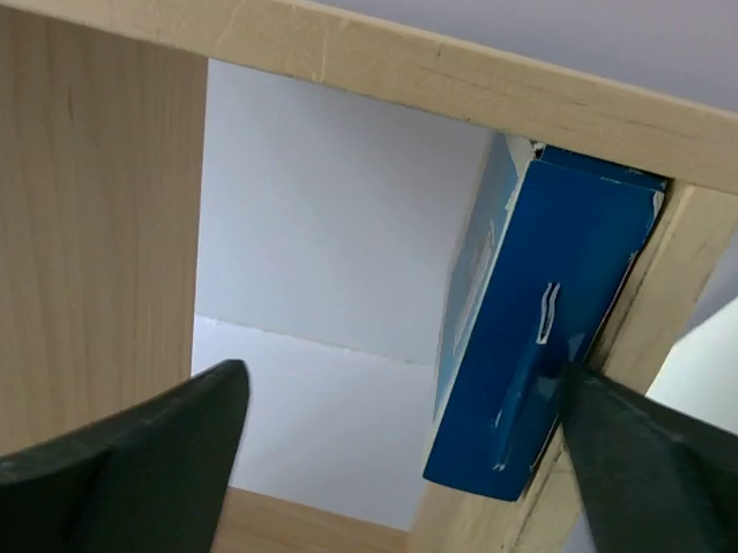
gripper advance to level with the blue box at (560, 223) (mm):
17
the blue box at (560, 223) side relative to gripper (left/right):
right
